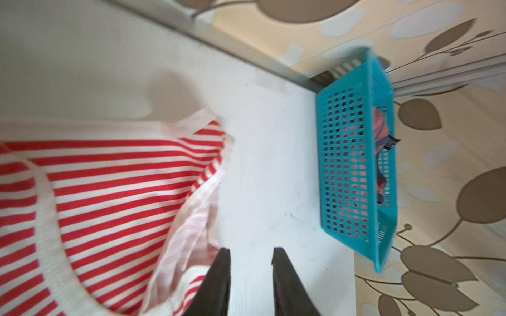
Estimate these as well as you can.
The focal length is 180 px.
Q1. Where would you grab the turquoise basket at 348,164, its left or right side, to pull it out toward the nearest side edge of the image? Format: JSON
A1. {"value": "right"}

Q2. Holding the gripper still, which way must the strap at 191,219 be shifted, right or left as the camera sees it, to end up at the gripper? Format: JSON
A2. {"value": "right"}

Q3. Which way should the turquoise basket at 348,164 slide to reach the farther side edge of the photo, right or left? Format: JSON
A3. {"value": "left"}

